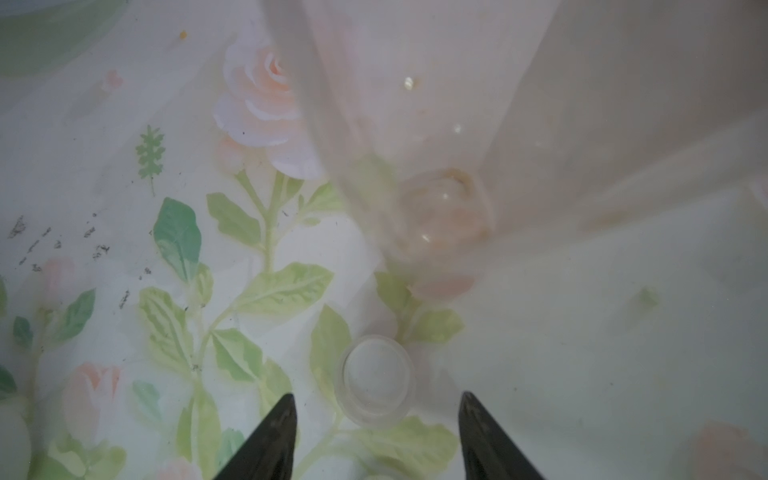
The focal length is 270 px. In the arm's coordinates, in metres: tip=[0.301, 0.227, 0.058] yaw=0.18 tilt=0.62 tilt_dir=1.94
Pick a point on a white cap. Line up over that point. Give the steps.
White cap: at (377, 380)
Spot straight below the gripper: (391, 366)
Error right in the picture: about -0.007 m
Error up in the picture: about -0.007 m
Picture right, in the arm's axes = (cos(yaw), sin(yaw)) = (cos(0.18), sin(0.18)) = (0.984, 0.179)
Picture up, in the arm's axes = (-sin(yaw), cos(yaw)) = (-0.179, 0.984)
Move = error right * picture right + error up * picture up = -0.007 * (0.984, 0.179) + (-0.007) * (-0.179, 0.984) = (-0.006, -0.008) m
New position = tip + move = (0.301, 0.227) + (-0.006, -0.008) = (0.295, 0.219) m
Distance to move = sqrt((-0.006)^2 + (-0.008)^2) = 0.010 m
Lined up before the move (within 0.02 m)? 0.010 < 0.02, so yes
